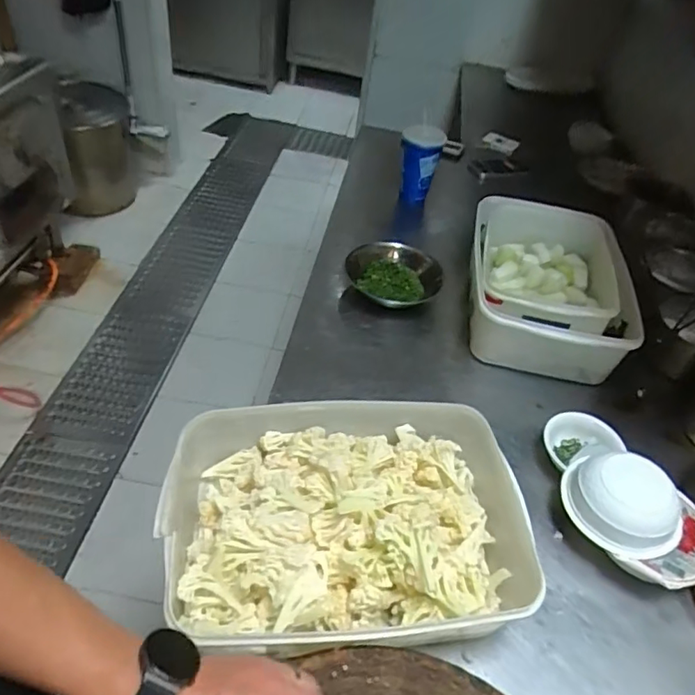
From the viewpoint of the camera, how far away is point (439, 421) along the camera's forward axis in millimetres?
717

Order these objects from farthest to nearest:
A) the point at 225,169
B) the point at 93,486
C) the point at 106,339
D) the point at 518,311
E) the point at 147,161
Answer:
the point at 225,169, the point at 147,161, the point at 106,339, the point at 93,486, the point at 518,311

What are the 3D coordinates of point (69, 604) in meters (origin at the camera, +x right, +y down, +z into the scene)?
(-0.193, 0.179, 0.386)

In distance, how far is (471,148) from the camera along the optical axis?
1.482 m

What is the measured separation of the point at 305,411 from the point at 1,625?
0.393 metres

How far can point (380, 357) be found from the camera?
934 mm

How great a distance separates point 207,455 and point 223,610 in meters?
0.207

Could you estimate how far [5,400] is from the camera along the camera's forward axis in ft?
5.323

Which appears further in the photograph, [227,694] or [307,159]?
[307,159]

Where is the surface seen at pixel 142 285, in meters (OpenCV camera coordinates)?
(-0.764, -0.232, 2.069)

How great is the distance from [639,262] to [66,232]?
195.8 centimetres

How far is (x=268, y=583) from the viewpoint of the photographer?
1.829ft

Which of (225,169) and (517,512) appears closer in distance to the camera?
(517,512)

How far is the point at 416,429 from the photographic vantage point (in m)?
0.728

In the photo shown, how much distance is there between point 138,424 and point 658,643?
1.416 metres

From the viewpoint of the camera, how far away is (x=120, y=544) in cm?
146.6

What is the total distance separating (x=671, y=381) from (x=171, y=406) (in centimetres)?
136.9

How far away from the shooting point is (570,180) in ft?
5.046

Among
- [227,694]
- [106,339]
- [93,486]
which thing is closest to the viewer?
[227,694]

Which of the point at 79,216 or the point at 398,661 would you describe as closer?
the point at 398,661

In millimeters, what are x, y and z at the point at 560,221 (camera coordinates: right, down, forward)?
(419, -247, 1090)

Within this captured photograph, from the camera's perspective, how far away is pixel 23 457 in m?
1.546

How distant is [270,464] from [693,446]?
0.668 meters
